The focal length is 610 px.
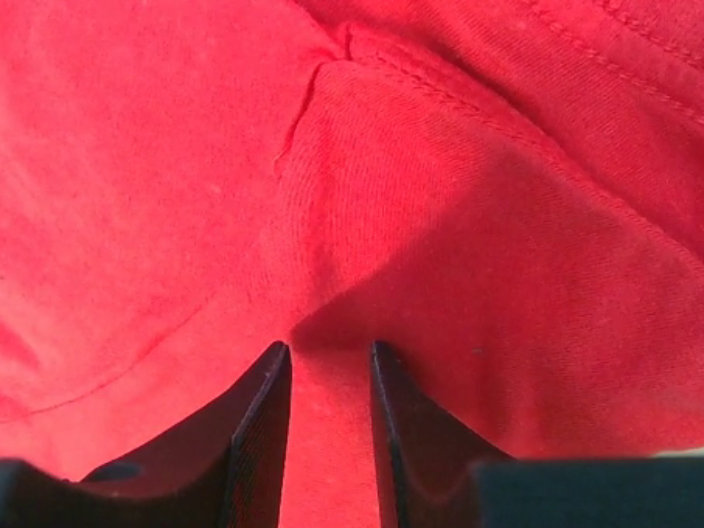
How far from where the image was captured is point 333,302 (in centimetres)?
14.5

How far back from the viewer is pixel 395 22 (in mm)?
121

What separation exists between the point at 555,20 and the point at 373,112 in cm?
3.8

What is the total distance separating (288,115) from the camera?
0.436ft

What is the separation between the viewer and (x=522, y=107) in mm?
118

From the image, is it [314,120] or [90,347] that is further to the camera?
[90,347]

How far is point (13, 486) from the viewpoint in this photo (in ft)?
0.121

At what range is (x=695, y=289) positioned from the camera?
4.54 inches

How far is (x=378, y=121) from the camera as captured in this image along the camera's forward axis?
126 millimetres

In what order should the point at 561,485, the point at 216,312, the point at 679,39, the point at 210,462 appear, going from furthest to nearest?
the point at 216,312
the point at 679,39
the point at 210,462
the point at 561,485

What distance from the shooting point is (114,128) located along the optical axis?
5.77 inches

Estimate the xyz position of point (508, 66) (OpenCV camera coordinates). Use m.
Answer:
(0.030, -0.038, 0.116)

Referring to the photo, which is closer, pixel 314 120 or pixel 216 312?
pixel 314 120

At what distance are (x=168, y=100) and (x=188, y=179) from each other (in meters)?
0.018

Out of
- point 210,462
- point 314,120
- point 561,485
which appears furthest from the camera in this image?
point 314,120

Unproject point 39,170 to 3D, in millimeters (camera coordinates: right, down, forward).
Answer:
(-82, -25, 159)

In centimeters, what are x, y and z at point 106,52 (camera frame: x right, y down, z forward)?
(-5.7, -4.9, 14.2)

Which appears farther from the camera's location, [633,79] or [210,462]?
[633,79]

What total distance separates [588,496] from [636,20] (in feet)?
0.323

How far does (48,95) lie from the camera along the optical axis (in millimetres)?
149

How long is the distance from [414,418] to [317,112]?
6.8cm

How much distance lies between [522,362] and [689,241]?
41 mm

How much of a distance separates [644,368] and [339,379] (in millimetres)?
70
